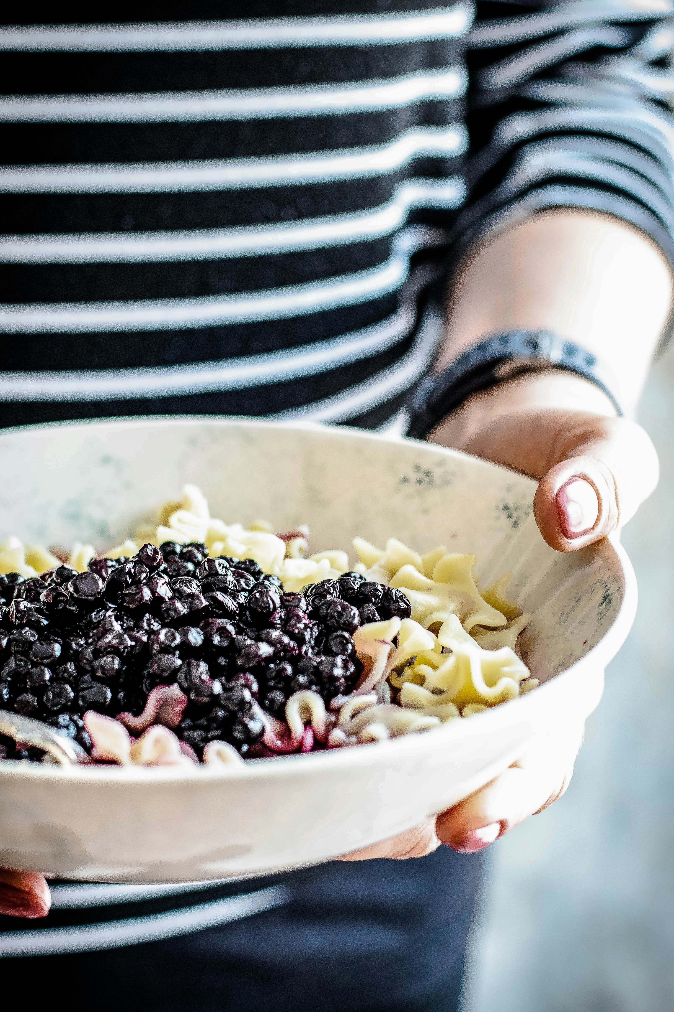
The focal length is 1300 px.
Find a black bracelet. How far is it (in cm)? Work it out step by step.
Location: (500, 370)
Endpoints: (411, 397), (591, 352)
Span in the image = √((591 - 411)² + (397 - 352)²) = 186 px
True span ≈ 6.0 cm
Depth = focal length · true span / span in the image = 1300 · 6.0 / 186 = 41.9 cm
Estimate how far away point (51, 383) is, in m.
0.408
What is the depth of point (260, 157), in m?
0.412
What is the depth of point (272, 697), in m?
0.297
